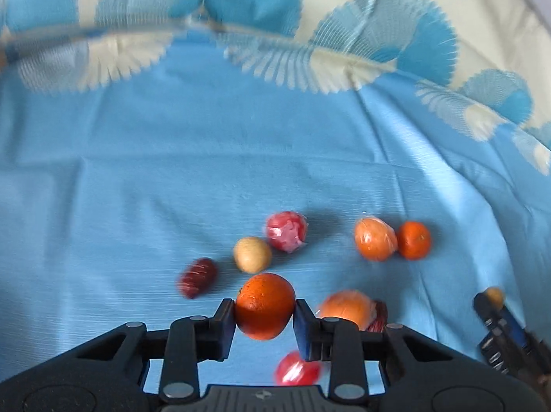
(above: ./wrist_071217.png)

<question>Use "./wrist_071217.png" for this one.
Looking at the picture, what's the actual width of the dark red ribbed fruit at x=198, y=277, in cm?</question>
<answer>Roughly 2.2 centimeters.</answer>
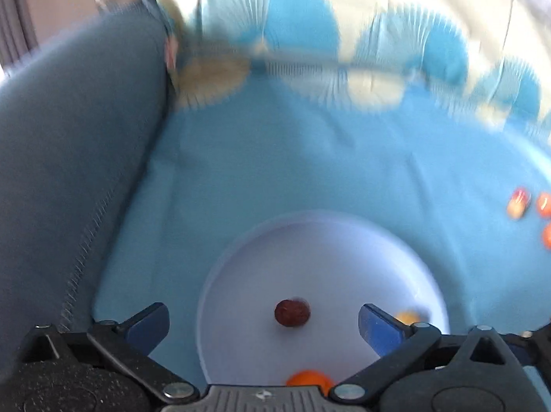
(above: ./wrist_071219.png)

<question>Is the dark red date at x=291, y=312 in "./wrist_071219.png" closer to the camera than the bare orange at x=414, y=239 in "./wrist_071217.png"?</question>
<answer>Yes.</answer>
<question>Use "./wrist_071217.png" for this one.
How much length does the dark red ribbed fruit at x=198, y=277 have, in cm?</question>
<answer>Roughly 3.3 centimeters.</answer>
